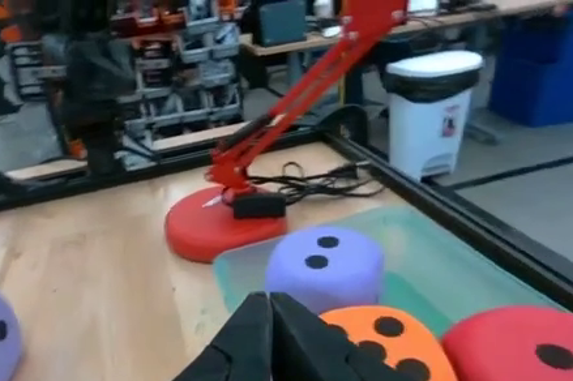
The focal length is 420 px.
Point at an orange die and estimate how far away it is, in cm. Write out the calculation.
Location: (381, 328)
Edges: (341, 307), (454, 371)
Span in pixels = sqrt((454 - 341)**2 + (371 - 307)**2) = 130 px
Physical span ~ 6.8 cm
Depth = focal length * physical span / span in pixels = 420 * 6.8 / 130 = 22.0 cm
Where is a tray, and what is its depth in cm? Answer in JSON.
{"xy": [448, 282], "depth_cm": 36.4}
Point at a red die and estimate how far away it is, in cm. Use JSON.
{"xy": [526, 351], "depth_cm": 20.7}
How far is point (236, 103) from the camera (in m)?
2.210
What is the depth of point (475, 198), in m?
2.001
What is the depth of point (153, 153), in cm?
68.3
